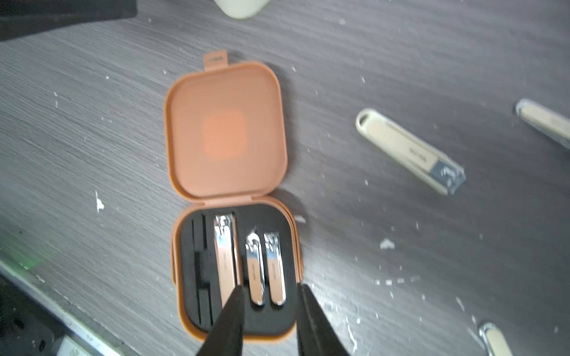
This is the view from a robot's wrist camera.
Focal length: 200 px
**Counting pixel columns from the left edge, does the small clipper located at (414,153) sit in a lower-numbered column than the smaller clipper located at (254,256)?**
no

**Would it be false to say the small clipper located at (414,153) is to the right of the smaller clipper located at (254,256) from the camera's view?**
no

